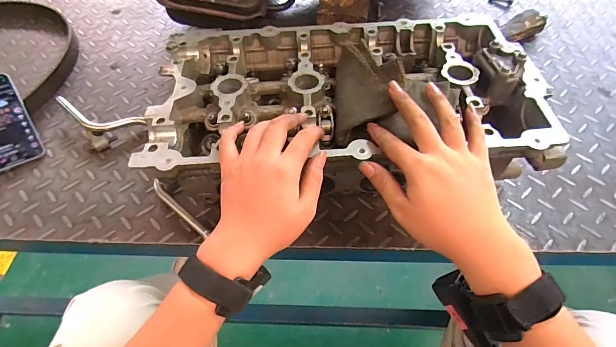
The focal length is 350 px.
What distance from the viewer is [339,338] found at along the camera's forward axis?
95.8 cm

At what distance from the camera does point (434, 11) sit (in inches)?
27.11

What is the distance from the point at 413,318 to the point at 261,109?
23.95 inches

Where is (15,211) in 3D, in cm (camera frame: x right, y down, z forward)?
(-38.8, 5.0, 46.0)

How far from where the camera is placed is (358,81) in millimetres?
385

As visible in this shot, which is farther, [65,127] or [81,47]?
[81,47]

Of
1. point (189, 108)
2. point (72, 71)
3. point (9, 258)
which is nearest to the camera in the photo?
point (189, 108)

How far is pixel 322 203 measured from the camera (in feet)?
1.514

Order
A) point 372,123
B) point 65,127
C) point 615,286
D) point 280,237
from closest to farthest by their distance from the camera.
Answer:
point 280,237 < point 372,123 < point 65,127 < point 615,286

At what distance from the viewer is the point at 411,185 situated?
30.2cm

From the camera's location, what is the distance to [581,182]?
1.540 feet

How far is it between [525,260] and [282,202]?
0.199 m

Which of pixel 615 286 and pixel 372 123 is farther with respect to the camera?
pixel 615 286

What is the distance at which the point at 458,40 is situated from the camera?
1.574 feet

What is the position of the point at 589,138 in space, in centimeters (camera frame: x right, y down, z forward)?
(41.0, -5.2, 50.5)

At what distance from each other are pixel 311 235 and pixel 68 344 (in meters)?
0.265

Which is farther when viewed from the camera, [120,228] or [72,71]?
[72,71]

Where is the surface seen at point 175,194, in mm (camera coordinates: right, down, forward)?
(-183, 29, 478)

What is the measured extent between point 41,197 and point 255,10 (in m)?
0.453

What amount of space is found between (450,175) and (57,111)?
0.597 meters

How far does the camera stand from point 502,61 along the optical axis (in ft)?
1.317

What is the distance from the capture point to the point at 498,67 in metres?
0.389

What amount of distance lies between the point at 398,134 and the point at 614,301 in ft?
3.338
